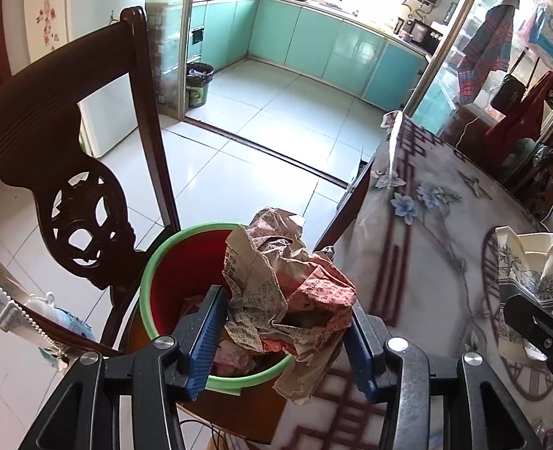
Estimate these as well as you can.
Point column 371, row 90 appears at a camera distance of 218.0 cm.
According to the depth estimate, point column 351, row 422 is 20.9 cm from the camera.
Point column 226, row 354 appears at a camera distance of 39.9 cm.
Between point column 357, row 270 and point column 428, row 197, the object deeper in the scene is point column 428, row 197.
